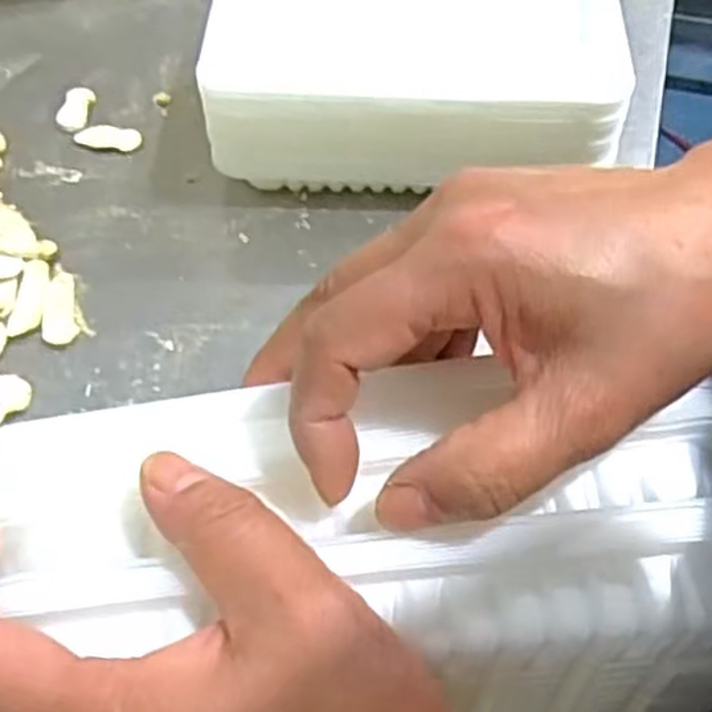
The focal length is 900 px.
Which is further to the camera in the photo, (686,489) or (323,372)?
(686,489)

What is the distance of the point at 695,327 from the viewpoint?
0.740 ft

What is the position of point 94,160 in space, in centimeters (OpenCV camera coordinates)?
(-16.6, -12.4, 58.1)

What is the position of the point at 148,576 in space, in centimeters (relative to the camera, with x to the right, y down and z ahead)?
(-5.4, 5.8, 23.6)

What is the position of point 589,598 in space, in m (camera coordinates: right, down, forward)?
(0.063, 0.066, 0.242)

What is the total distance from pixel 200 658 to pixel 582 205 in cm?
14.7

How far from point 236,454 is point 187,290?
269 mm

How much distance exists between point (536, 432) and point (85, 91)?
0.491 m

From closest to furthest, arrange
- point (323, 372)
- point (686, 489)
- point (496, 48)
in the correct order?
point (323, 372), point (686, 489), point (496, 48)

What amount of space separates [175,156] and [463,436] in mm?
409

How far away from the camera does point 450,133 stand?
49.9 centimetres

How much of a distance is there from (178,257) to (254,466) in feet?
0.978

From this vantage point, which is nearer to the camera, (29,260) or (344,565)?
(344,565)

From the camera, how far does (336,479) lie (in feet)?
0.796

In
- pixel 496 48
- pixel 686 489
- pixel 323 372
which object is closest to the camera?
pixel 323 372

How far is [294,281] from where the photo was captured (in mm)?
517

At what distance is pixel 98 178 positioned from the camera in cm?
57.4

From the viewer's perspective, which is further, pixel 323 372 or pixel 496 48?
pixel 496 48

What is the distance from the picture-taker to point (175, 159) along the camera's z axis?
58.2 cm

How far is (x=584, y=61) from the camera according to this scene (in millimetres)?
492

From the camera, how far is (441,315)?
0.227m

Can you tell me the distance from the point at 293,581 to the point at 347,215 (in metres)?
0.362

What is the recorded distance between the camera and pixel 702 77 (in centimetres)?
191.1
